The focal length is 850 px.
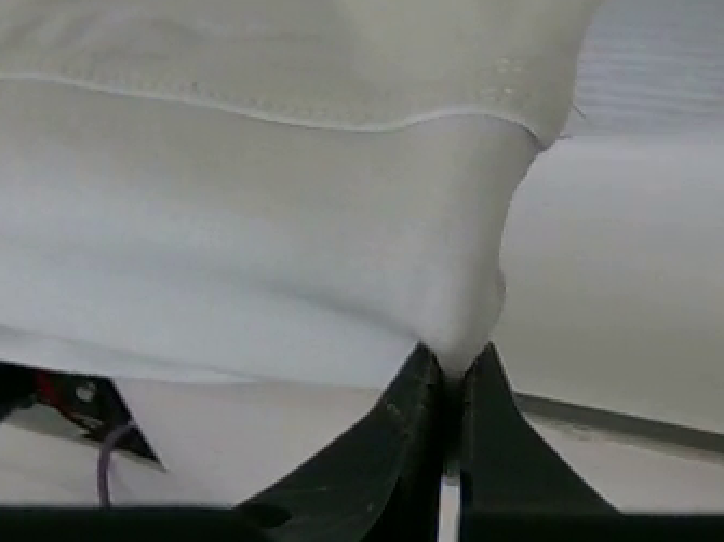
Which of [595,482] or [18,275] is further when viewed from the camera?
[595,482]

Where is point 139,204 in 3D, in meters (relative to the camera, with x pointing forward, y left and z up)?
(0.169, 0.042, 0.013)

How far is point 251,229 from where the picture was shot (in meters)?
0.161

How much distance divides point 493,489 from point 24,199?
0.130 metres

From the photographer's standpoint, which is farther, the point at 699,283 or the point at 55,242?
the point at 699,283

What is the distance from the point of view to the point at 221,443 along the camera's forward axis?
0.533 meters

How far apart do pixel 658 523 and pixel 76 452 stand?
66.3 cm

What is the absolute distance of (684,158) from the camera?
27.1 centimetres

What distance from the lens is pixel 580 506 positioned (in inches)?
2.94

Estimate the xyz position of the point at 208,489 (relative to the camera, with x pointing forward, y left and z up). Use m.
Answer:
(0.581, 0.098, -0.143)

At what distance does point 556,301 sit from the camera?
33.7 cm

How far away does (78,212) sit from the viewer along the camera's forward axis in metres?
0.175

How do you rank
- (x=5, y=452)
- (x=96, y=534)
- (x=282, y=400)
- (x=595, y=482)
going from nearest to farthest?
(x=96, y=534) < (x=595, y=482) < (x=282, y=400) < (x=5, y=452)

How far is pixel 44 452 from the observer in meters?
0.680

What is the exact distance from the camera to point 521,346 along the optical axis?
362 mm

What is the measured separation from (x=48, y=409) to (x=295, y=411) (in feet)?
0.776

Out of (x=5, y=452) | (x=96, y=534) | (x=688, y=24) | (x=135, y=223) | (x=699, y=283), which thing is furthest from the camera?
(x=5, y=452)

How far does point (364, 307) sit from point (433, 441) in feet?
0.200

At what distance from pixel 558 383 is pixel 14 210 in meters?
0.247

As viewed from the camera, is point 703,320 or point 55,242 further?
point 703,320

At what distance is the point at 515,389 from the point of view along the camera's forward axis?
380 mm

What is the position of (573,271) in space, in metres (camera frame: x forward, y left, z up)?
(0.323, -0.083, 0.000)
